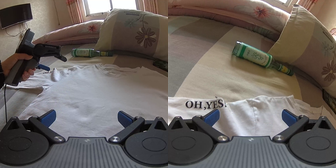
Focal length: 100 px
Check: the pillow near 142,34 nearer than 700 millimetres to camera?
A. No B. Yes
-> B
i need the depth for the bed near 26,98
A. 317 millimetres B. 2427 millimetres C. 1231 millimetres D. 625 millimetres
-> A
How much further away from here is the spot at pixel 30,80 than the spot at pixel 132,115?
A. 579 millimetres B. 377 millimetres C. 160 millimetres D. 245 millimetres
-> D
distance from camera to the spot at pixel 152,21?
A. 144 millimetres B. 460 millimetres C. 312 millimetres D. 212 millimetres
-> C
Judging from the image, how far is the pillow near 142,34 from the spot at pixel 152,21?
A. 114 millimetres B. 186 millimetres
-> A
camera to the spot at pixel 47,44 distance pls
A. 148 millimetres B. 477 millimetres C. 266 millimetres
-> C
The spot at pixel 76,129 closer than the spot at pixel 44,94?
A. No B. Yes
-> B
